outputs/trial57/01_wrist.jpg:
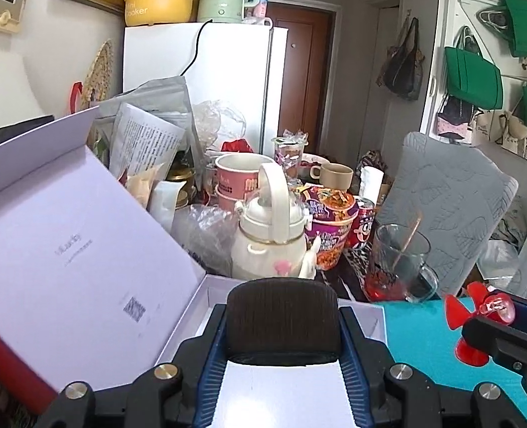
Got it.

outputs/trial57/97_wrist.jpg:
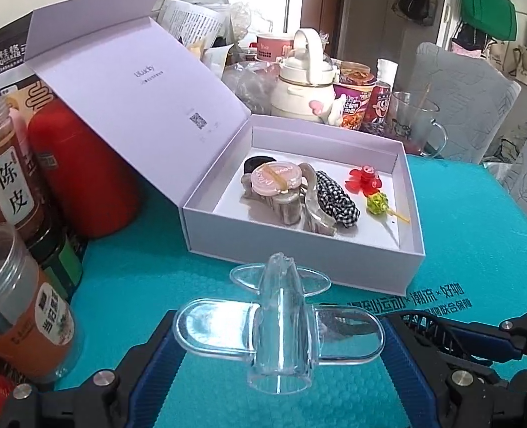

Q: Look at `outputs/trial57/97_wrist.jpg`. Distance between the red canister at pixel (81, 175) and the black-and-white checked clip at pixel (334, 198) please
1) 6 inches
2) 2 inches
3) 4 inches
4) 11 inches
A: 4) 11 inches
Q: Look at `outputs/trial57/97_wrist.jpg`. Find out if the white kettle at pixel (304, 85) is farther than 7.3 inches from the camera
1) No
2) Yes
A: 2) Yes
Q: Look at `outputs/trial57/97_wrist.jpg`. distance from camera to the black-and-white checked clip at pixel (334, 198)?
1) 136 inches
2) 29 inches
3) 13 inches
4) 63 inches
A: 3) 13 inches
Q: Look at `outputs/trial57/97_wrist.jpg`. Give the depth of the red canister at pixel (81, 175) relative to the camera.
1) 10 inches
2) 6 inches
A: 1) 10 inches
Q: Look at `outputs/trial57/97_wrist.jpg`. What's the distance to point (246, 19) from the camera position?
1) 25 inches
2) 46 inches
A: 1) 25 inches
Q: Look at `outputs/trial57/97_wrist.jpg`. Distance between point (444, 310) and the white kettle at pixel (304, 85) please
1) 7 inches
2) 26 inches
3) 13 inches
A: 3) 13 inches
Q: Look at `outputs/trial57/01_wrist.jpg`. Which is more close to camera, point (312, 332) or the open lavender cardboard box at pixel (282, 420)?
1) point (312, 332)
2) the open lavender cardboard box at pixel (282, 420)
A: 1) point (312, 332)
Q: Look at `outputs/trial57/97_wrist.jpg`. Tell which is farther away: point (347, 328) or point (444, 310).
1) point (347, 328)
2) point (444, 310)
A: 2) point (444, 310)
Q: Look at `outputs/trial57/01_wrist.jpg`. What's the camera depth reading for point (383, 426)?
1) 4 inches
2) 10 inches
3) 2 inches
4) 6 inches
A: 3) 2 inches
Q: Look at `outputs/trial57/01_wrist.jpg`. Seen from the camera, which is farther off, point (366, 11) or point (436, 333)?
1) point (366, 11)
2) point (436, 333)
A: 1) point (366, 11)
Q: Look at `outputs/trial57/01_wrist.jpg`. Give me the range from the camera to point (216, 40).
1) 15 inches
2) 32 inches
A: 2) 32 inches
